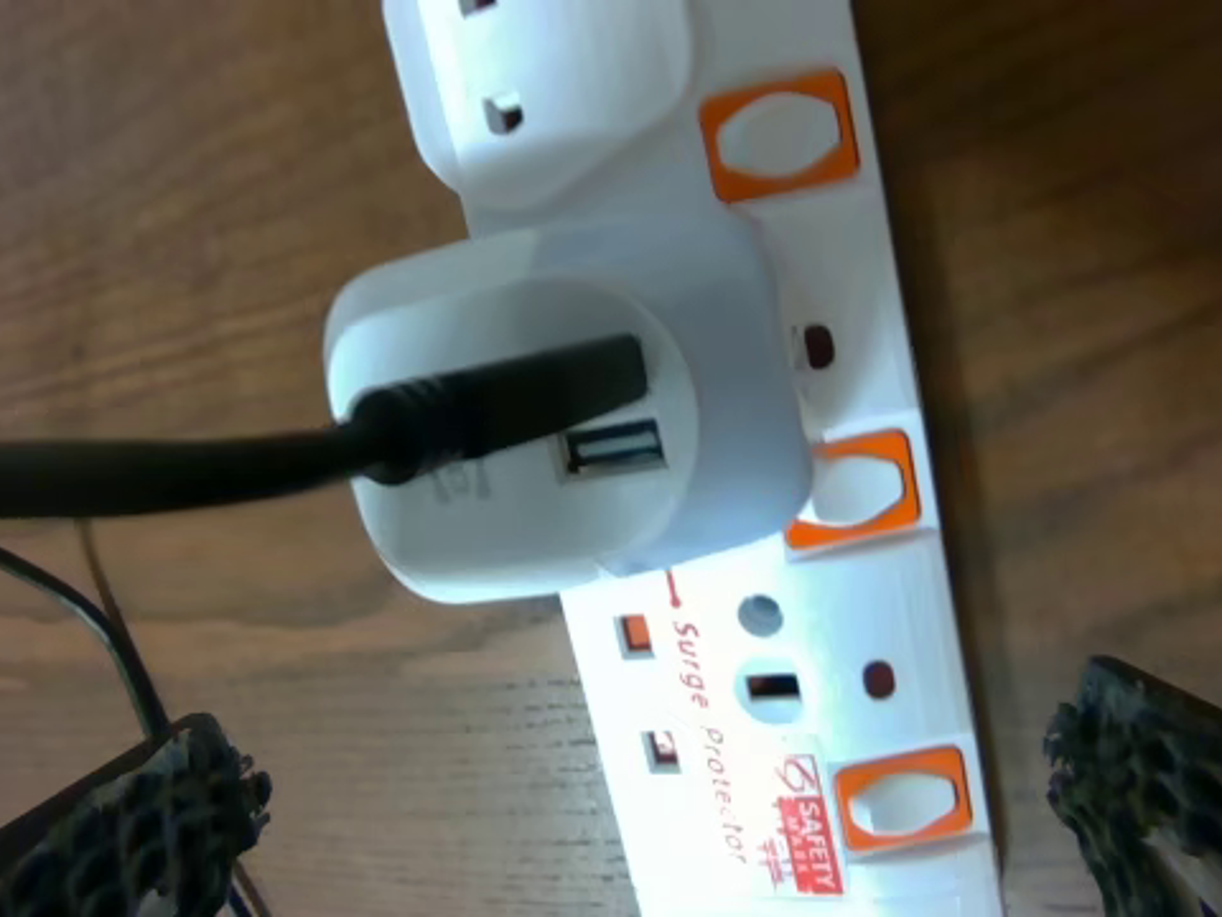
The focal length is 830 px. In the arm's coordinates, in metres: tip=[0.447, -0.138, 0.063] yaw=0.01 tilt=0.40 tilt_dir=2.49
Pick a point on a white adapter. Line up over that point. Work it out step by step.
White adapter: at (670, 482)
Going straight down, the gripper lands at: (713, 610)
Offset right in the picture ≈ 0.001 m
Offset up in the picture ≈ 0.029 m
Picture right, in the arm's axes = (cos(yaw), sin(yaw)) = (cos(0.01), sin(0.01)) = (1.000, 0.010)
Picture up, in the arm's axes = (-sin(yaw), cos(yaw)) = (-0.010, 1.000)
Move = offset right × picture right + offset up × picture up = 0.001 × (1.000, 0.010) + 0.029 × (-0.010, 1.000) = (0.001, 0.029) m
Goal = tip + move = (0.447, -0.138) + (0.001, 0.029) = (0.448, -0.109) m
Distance to move = √(0.001² + 0.029²) = 0.029 m
Lined up already (within 0.02 m)? 0.029 ≥ 0.02, so no
